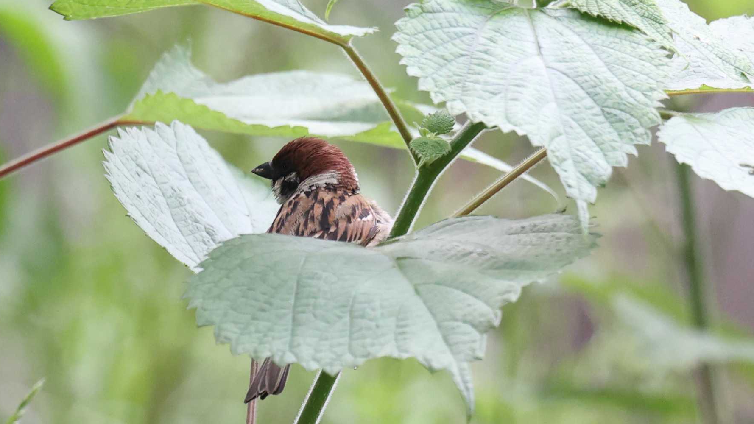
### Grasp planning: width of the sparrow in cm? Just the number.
5.9

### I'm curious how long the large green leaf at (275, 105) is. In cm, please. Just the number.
16.0

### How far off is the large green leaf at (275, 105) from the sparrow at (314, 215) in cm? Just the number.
6.6

